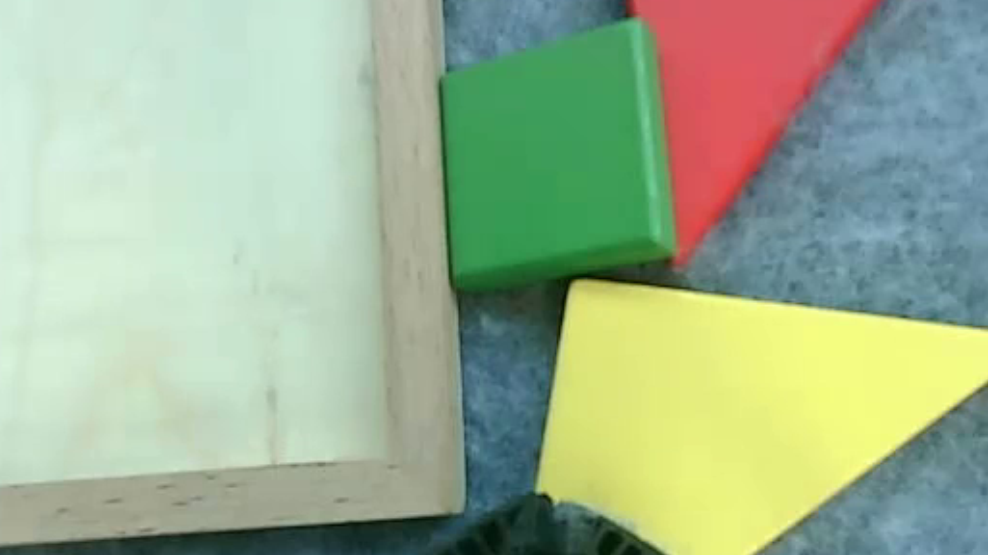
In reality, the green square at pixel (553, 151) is 35 mm wide.
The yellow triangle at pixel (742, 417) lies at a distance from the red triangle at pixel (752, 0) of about 65 mm.
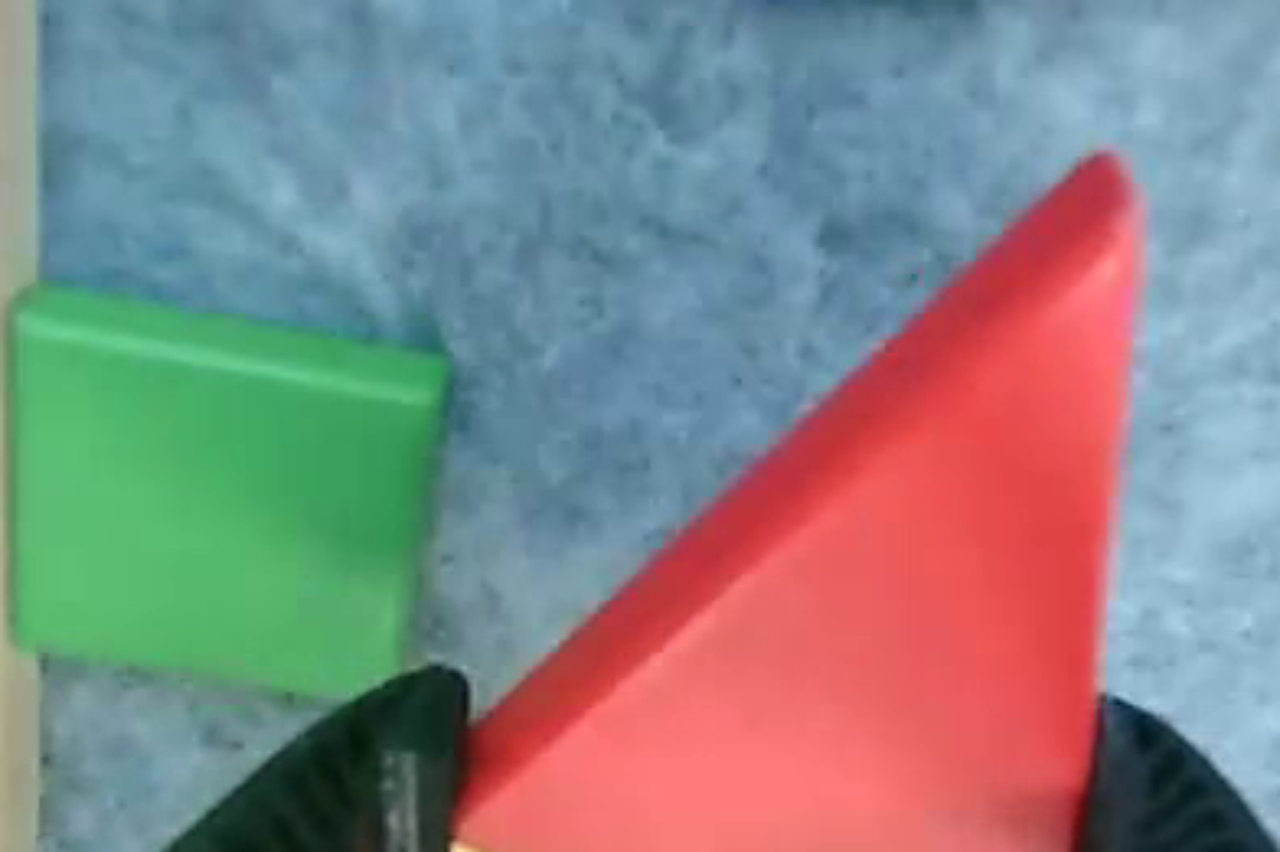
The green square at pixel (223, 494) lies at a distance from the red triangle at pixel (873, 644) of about 58 mm.
